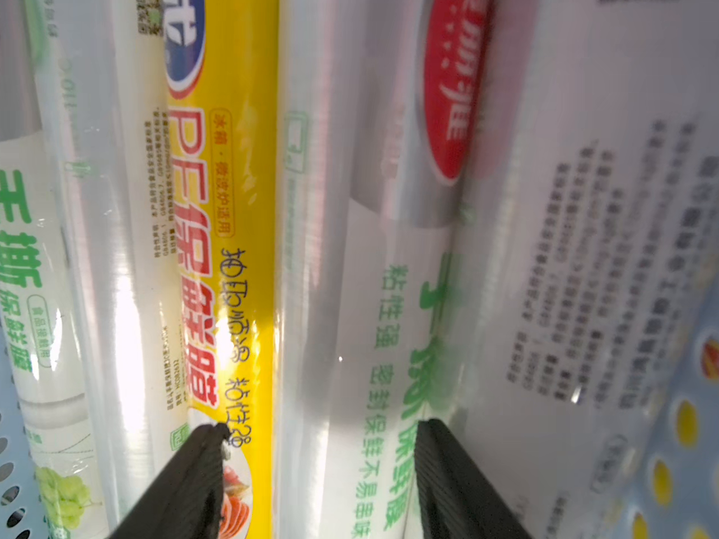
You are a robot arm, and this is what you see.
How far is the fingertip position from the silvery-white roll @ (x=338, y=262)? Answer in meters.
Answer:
0.047
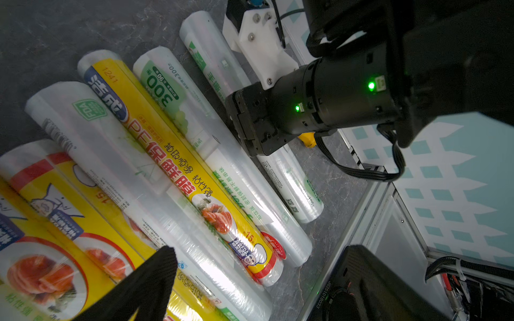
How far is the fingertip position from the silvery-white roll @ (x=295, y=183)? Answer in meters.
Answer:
0.170
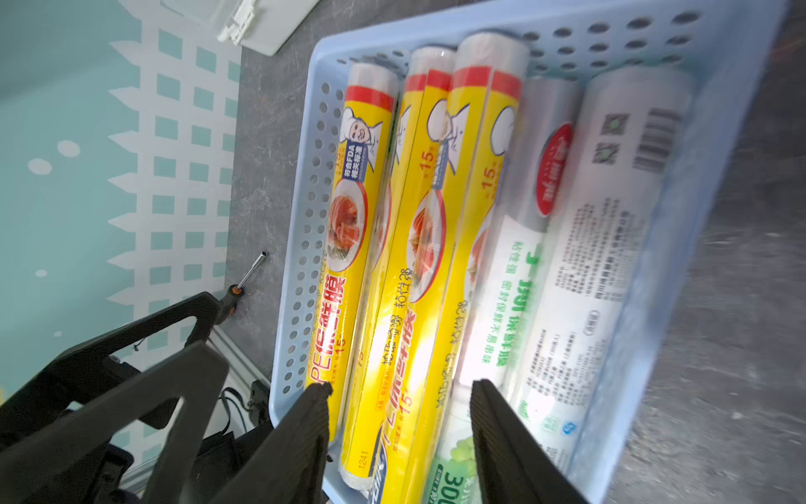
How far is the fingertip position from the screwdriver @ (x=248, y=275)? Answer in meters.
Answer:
0.449
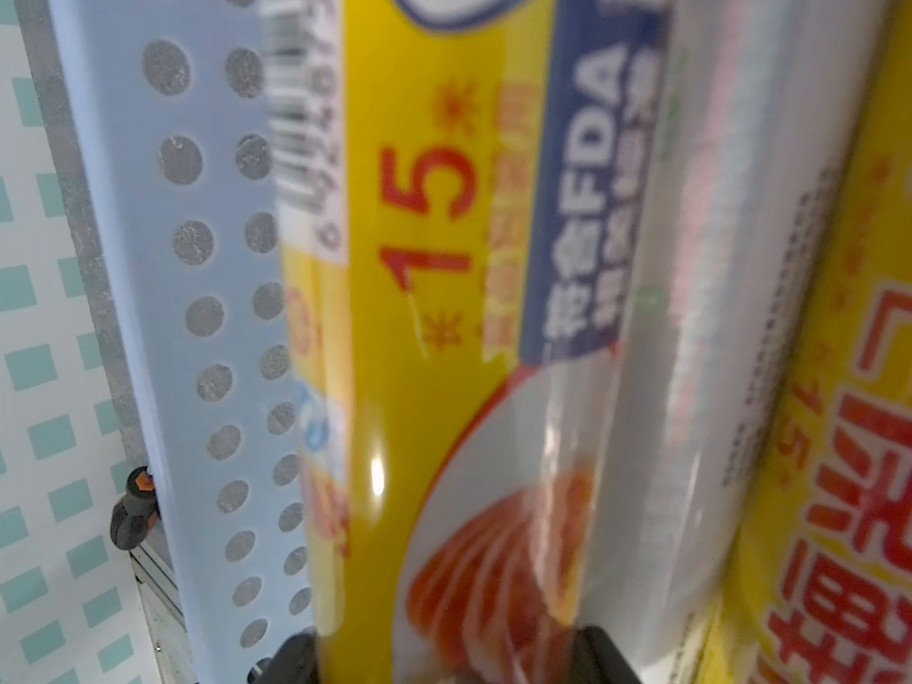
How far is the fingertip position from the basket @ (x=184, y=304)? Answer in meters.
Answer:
0.088
